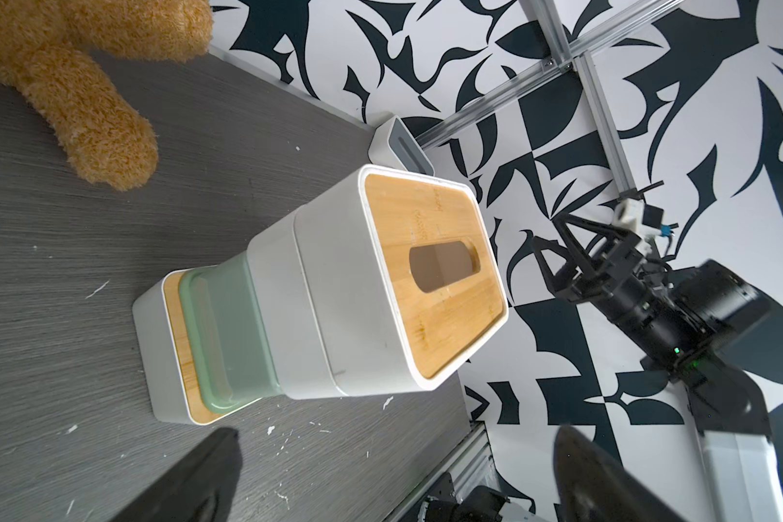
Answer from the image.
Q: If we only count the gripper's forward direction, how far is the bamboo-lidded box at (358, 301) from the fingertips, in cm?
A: 9.0 centimetres
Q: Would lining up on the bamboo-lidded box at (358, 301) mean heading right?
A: no
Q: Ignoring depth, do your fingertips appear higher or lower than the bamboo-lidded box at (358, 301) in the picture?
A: lower
